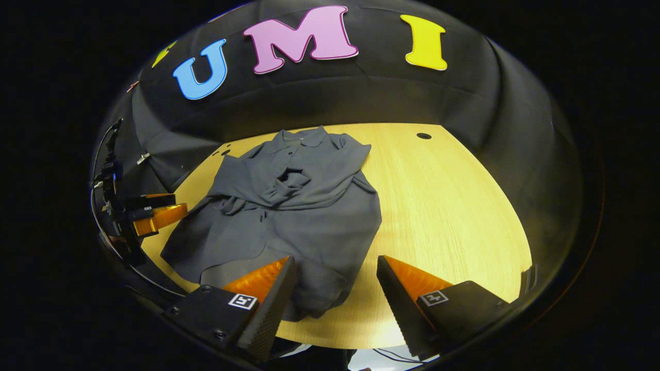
Euclidean distance the point at (343,109) to the point at (213,90) (centimeters): 56.2
the point at (361,241) range from camera (centimeters): 24.3
more distant of the point at (343,109) / the point at (272,228): point at (343,109)
Distance (the point at (215,282), the point at (347,118)) (centimeters): 72.3
the point at (347,118) z distance from camera (centimeters): 61.5
